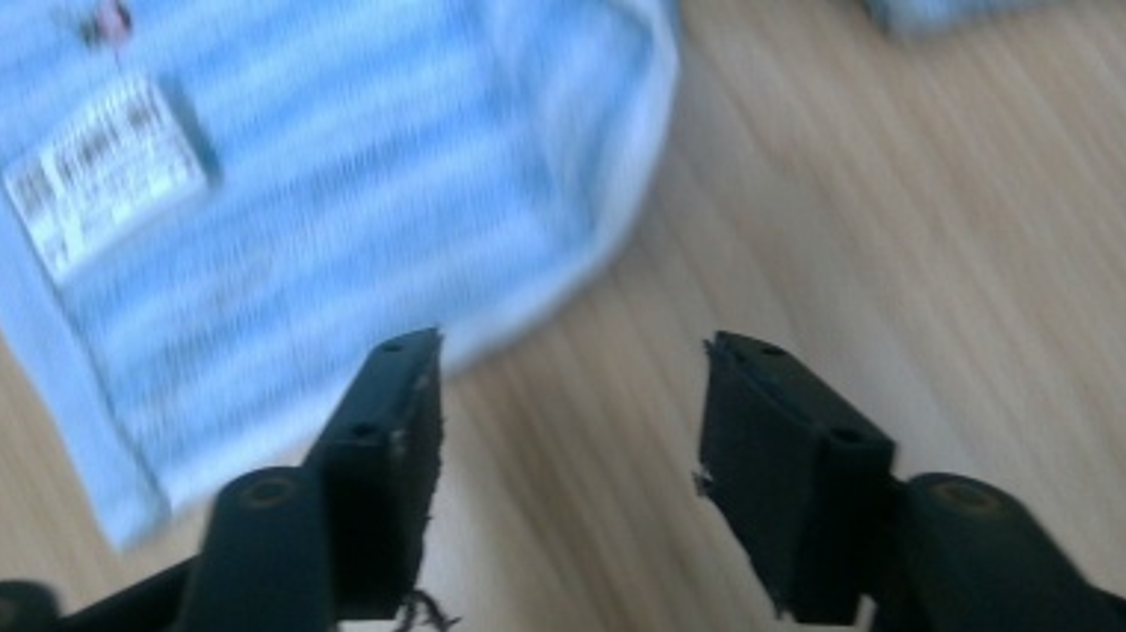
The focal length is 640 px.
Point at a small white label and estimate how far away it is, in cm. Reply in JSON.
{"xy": [113, 169], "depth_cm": 14.0}
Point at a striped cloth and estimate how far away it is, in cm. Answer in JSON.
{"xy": [430, 131], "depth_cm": 13.9}
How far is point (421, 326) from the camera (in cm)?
13.7
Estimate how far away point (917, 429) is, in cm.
13.5
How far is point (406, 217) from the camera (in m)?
0.138
